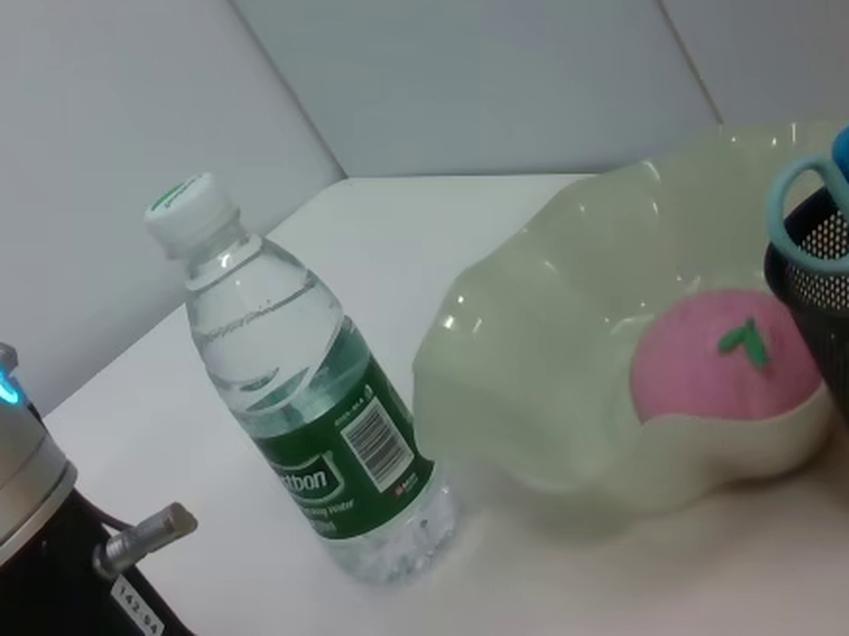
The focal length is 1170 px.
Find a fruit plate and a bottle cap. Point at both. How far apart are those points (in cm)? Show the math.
Fruit plate: at (523, 360), depth: about 51.5 cm
Bottle cap: at (196, 205), depth: about 43.2 cm
Difference in the image plane: about 15.3 cm
Depth difference = 51.5 - 43.2 = 8.3 cm
Distance = sqrt(difference in the image plane^2 + depth difference^2) = sqrt(15.3^2 + 8.3^2) = 17.4 cm
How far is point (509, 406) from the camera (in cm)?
49.7
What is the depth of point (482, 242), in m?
0.717
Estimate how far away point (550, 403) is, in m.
0.505
